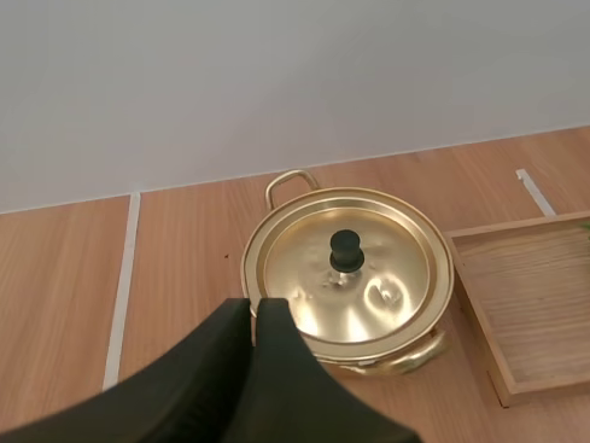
<question>How far does the camera sit from the spot at pixel <448, 423>, in millimetres?</question>
<answer>Relative to the camera, the spot at pixel <448, 423> sits at a depth of 365 millimetres.</answer>
<question>Between the spot at pixel <122, 158> and the wooden tray located at <545, 312>, which is nearer the lens?</question>
<answer>Weighing the wooden tray located at <545, 312> against the spot at pixel <122, 158> for camera distance, the nearer is the wooden tray located at <545, 312>.</answer>
<question>how far away is the gold pot located at <349, 287> from the camera in this shot
I need it in millimetres.</question>
<answer>In this image, the depth of the gold pot located at <349, 287> is roughly 364 millimetres.</answer>
<question>Estimate the distance from the camera to the spot at pixel <15, 228>. I need it in millimetres.</question>
<answer>The camera sees the spot at pixel <15, 228> at a depth of 543 millimetres.</answer>
